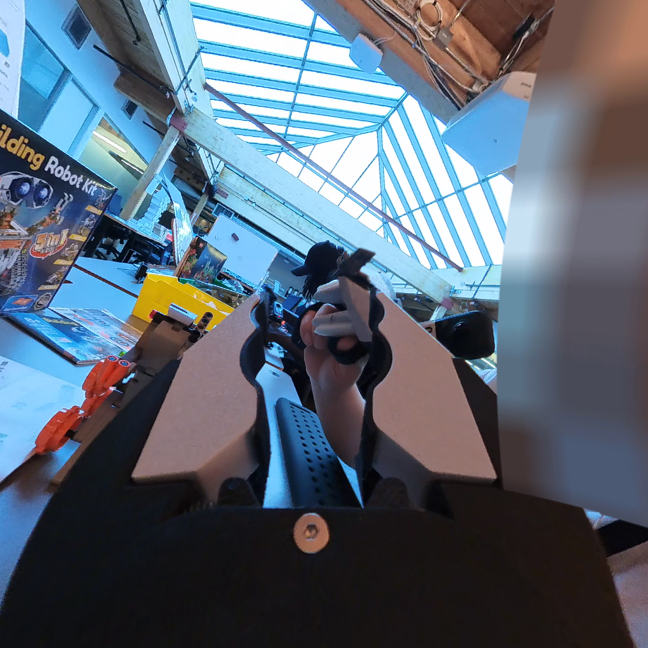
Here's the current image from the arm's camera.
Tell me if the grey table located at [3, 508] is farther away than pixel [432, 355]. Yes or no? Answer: yes
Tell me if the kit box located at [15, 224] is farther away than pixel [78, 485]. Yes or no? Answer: yes
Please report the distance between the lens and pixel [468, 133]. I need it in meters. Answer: approx. 2.196 meters
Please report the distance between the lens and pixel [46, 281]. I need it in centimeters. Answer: approx. 43.6 centimeters
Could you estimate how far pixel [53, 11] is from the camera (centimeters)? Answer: approx. 409.4 centimeters
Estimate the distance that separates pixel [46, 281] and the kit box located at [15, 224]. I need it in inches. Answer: approx. 5.2 inches
